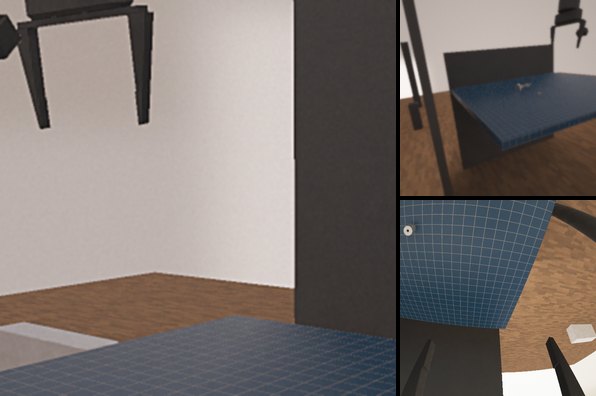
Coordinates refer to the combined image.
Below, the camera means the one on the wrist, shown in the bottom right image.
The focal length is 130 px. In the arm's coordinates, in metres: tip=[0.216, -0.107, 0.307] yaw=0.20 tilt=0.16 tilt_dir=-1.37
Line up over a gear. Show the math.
Gear: pixel (409, 229)
Going straight down, the gripper lands at: (489, 241)
Error right in the picture ~ -0.168 m
Error up in the picture ~ 0.051 m
Picture right, in the arm's axes = (cos(yaw), sin(yaw)) = (cos(0.20), sin(0.20)) = (0.980, 0.199)
Picture up, in the arm's axes = (-sin(yaw), cos(yaw)) = (-0.199, 0.980)
Move = error right * picture right + error up * picture up = -0.168 * (0.980, 0.199) + 0.051 * (-0.199, 0.980) = (-0.175, 0.017) m
New position = tip + move = (0.216, -0.107) + (-0.175, 0.017) = (0.041, -0.090) m
Distance to move = sqrt((-0.175)**2 + 0.017**2) = 0.176 m
Lined up before the move (within 0.02 m)? 0.176 >= 0.02, so no
